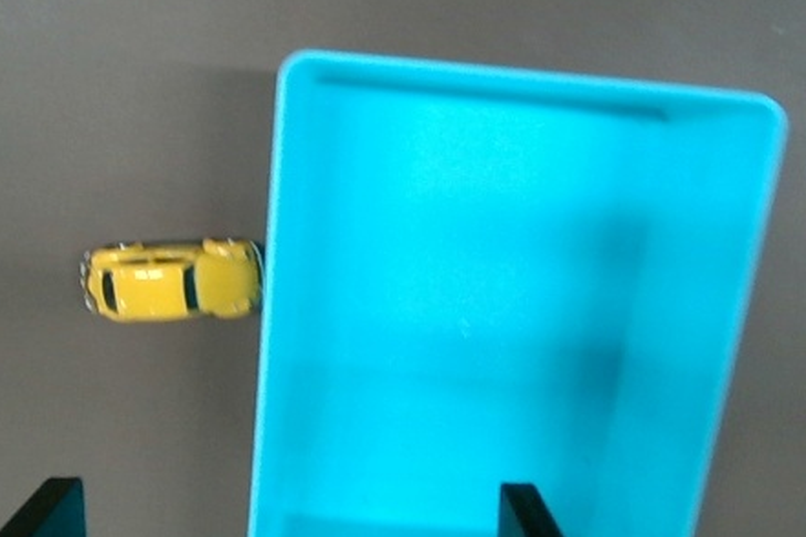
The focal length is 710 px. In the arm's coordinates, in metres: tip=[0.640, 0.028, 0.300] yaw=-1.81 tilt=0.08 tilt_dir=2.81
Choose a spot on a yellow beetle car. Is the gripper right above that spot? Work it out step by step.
Yellow beetle car: at (212, 276)
Where the gripper would land: (325, 251)
Error right in the image ≈ -0.067 m
Error up in the image ≈ -0.010 m
Image right, in the arm's axes = (cos(yaw), sin(yaw)) = (cos(-1.81), sin(-1.81)) = (-0.237, -0.972)
Image up, in the arm's axes = (-sin(yaw), cos(yaw)) = (0.972, -0.237)
Move = error right × image right + error up × image up = -0.067 × (-0.237, -0.972) + (-0.010) × (0.972, -0.237) = (0.006, 0.067) m
Goal = tip + move = (0.640, 0.028) + (0.006, 0.067) = (0.646, 0.095) m
Distance to move = √(0.006² + 0.067²) = 0.067 m
Lined up (within 0.02 m)? 0.067 ≥ 0.02, so no
